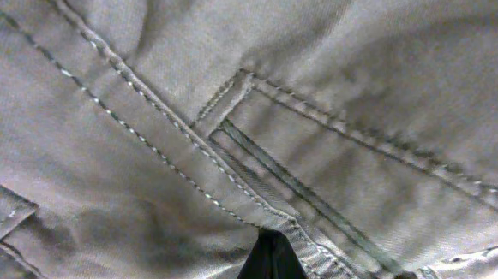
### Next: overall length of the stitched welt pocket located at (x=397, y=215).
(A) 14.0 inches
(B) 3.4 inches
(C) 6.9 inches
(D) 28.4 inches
B

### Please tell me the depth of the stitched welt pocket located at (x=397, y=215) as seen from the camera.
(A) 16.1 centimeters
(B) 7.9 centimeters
B

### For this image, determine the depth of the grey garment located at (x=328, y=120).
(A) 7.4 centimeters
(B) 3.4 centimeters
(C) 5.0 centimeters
A

